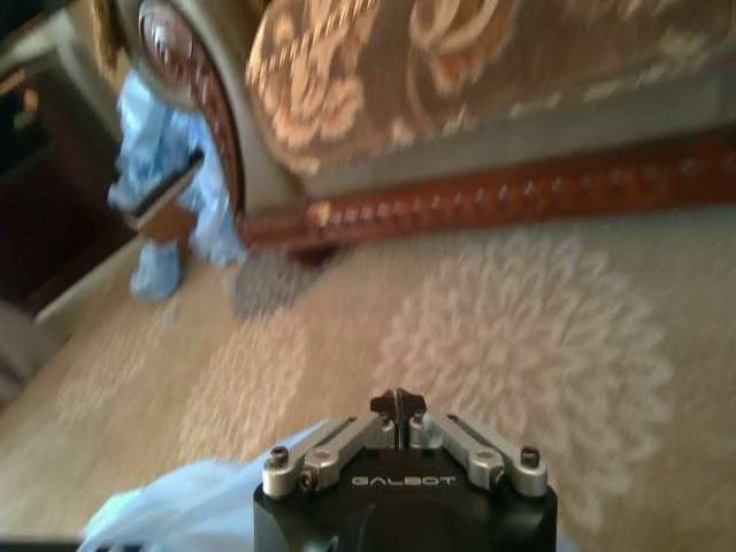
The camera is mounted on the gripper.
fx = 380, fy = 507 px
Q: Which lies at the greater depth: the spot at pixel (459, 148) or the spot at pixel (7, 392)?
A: spot at pixel (7, 392)
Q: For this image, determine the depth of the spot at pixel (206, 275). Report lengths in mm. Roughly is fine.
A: 1225
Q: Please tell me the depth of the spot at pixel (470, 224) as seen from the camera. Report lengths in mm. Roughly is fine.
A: 667
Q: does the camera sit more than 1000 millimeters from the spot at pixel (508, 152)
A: no
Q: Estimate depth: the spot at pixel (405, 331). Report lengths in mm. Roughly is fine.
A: 721
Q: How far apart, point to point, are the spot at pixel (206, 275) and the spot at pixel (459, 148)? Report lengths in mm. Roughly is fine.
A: 931
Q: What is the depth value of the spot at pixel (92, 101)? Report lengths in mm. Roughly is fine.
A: 1853
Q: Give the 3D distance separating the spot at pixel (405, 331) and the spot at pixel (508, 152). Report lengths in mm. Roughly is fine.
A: 302
